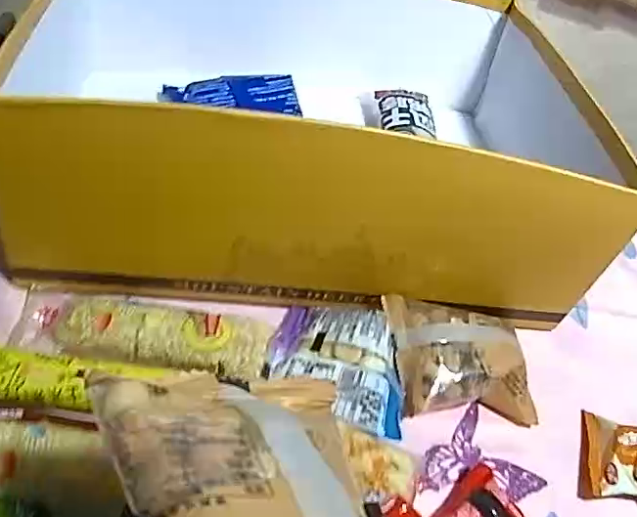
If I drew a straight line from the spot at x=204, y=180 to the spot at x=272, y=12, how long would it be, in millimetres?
227
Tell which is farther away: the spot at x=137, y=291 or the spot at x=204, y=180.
spot at x=137, y=291
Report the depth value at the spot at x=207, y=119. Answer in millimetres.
227
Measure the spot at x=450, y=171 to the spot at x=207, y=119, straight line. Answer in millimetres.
103
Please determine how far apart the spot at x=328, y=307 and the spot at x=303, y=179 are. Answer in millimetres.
87
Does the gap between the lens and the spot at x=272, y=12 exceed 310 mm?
yes
